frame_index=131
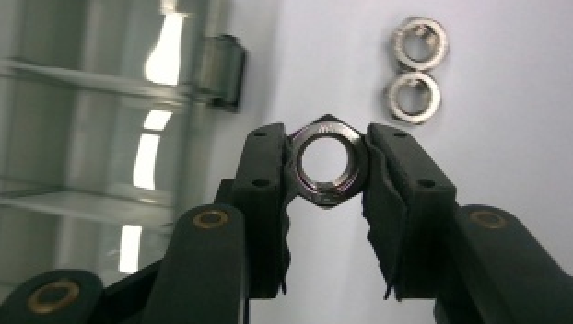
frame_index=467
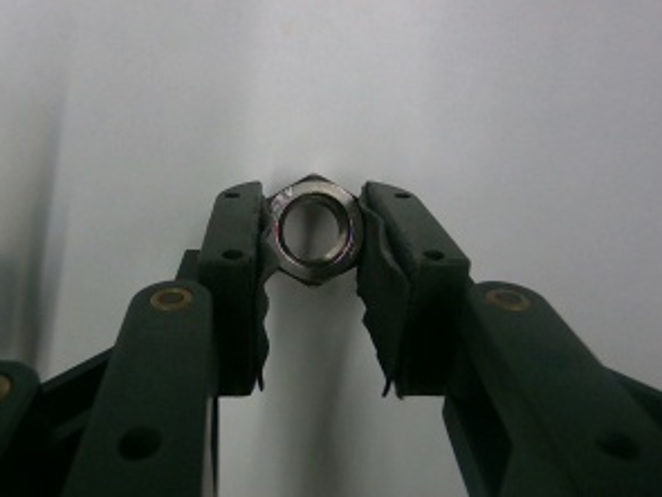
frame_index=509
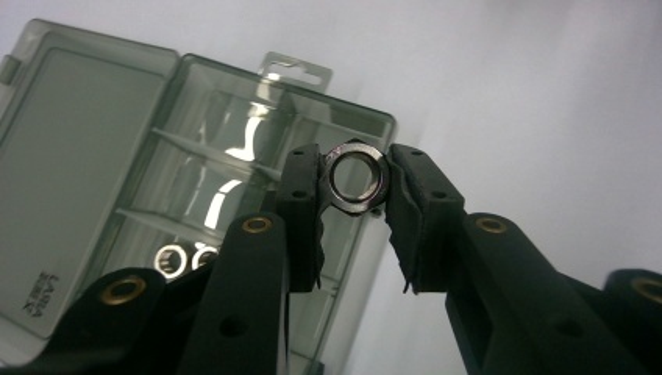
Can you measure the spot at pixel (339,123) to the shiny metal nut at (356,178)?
~1.5 inches
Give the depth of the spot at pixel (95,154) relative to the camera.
~9.0 inches
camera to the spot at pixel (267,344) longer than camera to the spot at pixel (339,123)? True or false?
False
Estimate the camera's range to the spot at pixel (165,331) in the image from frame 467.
~2.5 inches
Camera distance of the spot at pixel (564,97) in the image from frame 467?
~4.7 inches
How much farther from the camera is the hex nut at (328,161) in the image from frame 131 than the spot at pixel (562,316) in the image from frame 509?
4.8 inches
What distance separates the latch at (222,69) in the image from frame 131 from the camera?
~5.7 inches
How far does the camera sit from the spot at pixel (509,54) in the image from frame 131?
~6.5 inches
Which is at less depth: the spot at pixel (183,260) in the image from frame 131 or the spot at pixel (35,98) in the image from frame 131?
The spot at pixel (183,260) in the image from frame 131
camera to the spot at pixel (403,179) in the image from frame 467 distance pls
~4.5 inches
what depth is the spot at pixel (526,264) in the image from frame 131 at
~2.4 inches
